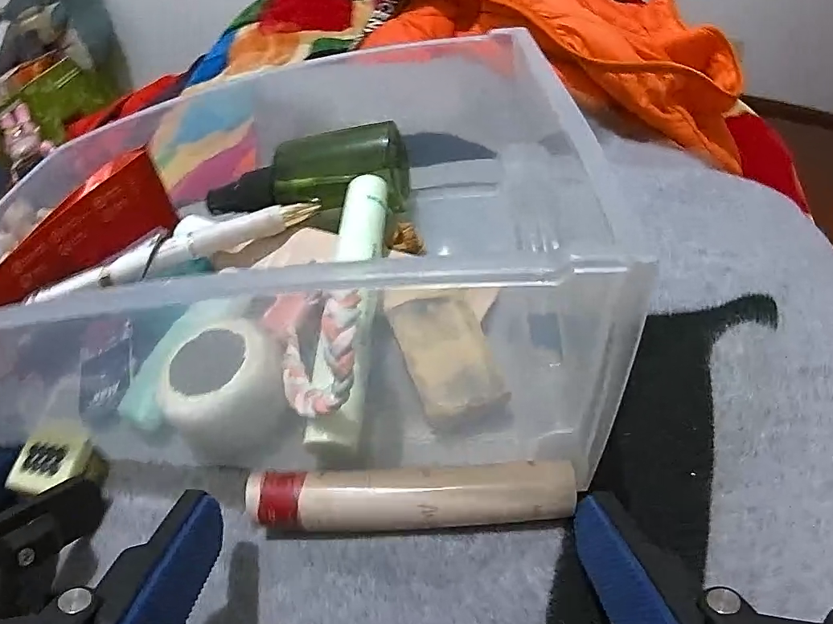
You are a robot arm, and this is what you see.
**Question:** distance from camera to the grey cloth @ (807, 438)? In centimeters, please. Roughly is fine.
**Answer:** Approximately 11 centimeters.

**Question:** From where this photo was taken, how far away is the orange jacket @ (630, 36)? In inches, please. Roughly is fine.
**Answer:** Approximately 13 inches.

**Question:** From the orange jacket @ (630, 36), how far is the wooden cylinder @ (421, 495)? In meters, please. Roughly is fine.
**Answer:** Approximately 0.45 meters.

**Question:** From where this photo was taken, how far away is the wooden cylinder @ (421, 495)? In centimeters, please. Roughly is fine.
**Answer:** Approximately 12 centimeters.

